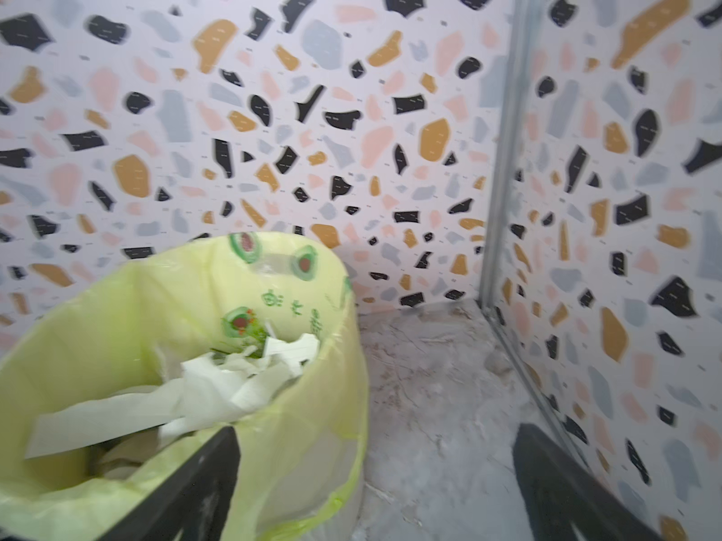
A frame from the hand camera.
Query: At what distance from the camera does the spot at pixel (254,381) appear, in centimetres? Answer in a sentence.
Result: I'd estimate 29.8 cm.
Query: At what distance from the camera does the bin at (93,304) appear, in centimetres? Answer in a sentence.
Result: I'd estimate 30.0 cm.
Query: At what distance from the camera does the spot at pixel (564,202) appear, in centimetres? Answer in a sentence.
Result: I'd estimate 42.6 cm.
Query: At what distance from the camera does the spot at pixel (393,46) appear, in centimetres? Answer in a sentence.
Result: I'd estimate 43.8 cm.
Query: At what distance from the camera does the spot at pixel (253,23) appear, in centimetres? Answer in a sentence.
Result: I'd estimate 42.5 cm.
